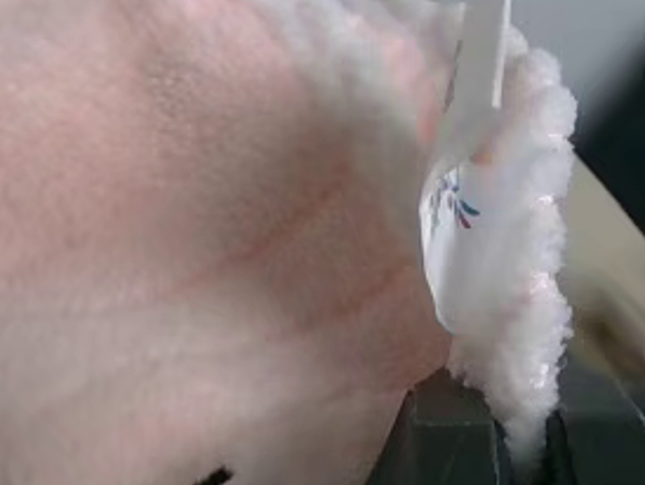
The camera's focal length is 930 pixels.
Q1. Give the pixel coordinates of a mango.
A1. Not in the image

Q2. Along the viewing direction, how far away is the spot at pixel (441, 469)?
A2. 7.0 cm

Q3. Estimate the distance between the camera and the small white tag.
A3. 9.3 cm

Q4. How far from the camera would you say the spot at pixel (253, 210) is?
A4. 11.7 cm

